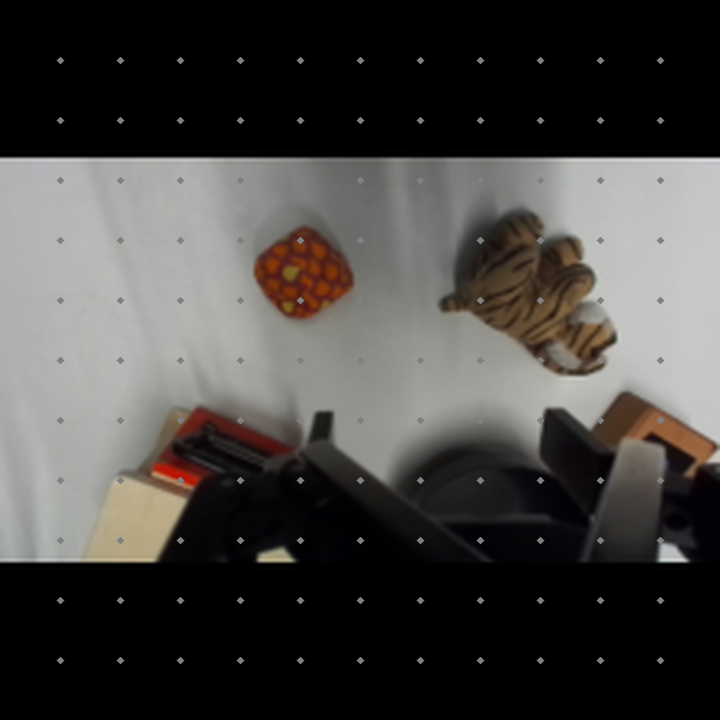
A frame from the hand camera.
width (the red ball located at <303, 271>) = 2.4 inches.
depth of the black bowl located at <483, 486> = 15.4 inches.
